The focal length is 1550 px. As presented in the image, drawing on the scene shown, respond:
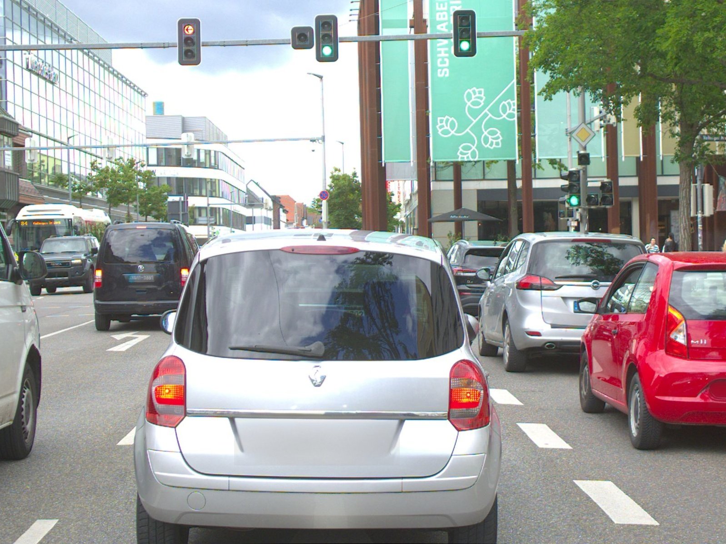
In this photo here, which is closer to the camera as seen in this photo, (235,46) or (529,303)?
(529,303)

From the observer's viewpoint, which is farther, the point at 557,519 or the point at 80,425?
the point at 80,425

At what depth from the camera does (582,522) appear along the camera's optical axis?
27.9 ft

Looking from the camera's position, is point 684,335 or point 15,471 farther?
point 684,335

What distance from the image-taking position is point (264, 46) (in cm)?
3481

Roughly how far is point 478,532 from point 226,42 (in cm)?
2889

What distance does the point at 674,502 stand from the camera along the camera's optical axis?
9.35 m

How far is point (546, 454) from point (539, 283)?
673 cm

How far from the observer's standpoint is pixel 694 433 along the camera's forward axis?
11.7 m

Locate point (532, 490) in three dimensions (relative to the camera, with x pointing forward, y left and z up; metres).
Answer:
(9.61, -1.05, -1.34)

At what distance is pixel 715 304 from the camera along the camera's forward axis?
1111 cm

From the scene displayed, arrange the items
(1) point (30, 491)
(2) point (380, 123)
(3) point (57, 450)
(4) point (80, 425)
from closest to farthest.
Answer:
(1) point (30, 491)
(3) point (57, 450)
(4) point (80, 425)
(2) point (380, 123)

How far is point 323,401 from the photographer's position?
6.82 m

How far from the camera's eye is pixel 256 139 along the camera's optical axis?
214 ft

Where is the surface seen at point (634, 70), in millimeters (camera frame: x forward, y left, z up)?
(25149, -4386, 3243)

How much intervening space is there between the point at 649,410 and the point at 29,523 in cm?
496

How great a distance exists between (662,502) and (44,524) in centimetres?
367

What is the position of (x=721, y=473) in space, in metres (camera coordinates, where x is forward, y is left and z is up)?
(10.33, -2.38, -1.33)

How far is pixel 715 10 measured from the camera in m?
21.6

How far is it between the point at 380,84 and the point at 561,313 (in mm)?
53878

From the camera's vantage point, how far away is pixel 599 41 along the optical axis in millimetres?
26063

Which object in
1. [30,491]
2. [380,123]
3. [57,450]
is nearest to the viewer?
[30,491]

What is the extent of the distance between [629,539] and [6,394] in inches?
153
